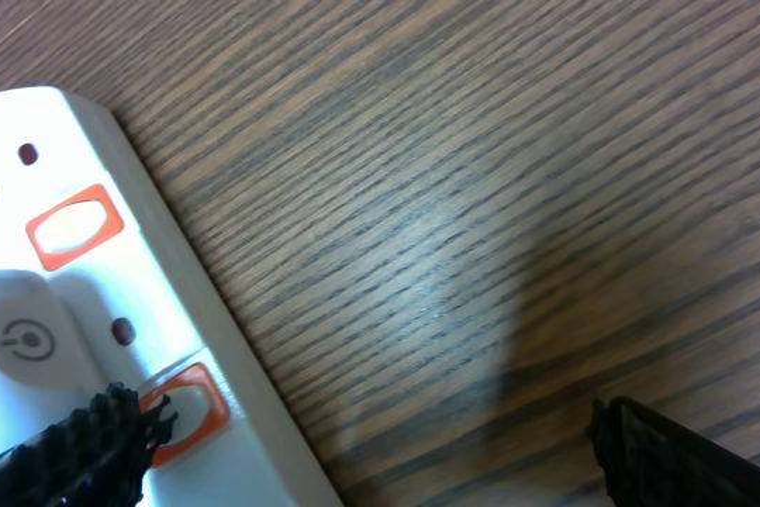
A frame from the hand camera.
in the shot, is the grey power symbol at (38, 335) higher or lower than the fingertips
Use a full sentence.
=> The grey power symbol at (38, 335) is higher in the shot.
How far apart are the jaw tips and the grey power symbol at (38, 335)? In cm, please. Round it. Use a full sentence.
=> From the fingertips, the distance to the grey power symbol at (38, 335) comes to 7 centimetres.
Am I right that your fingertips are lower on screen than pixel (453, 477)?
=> No.
